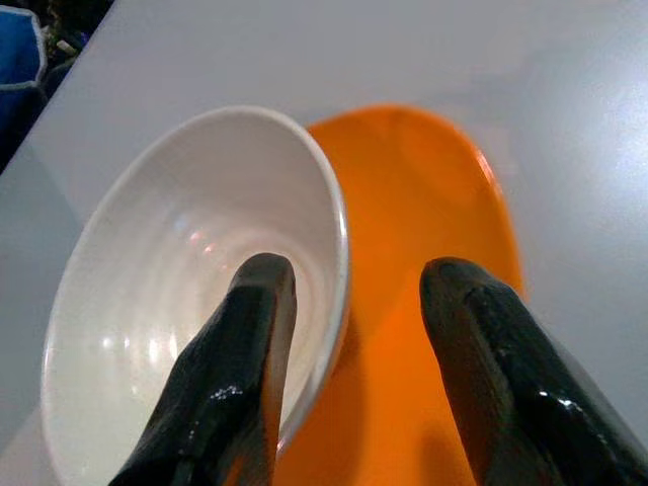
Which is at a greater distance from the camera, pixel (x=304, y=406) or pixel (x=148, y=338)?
Pixel (x=148, y=338).

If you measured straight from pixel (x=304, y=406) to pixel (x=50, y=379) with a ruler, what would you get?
0.122 m.

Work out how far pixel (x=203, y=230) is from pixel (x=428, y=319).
0.131 m.

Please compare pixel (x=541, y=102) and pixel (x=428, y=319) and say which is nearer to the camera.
Pixel (x=428, y=319).

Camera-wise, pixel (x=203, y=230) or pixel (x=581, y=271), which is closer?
Pixel (x=581, y=271).

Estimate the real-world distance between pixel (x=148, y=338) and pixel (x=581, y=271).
0.182 m.

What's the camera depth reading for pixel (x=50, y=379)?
0.168 m.

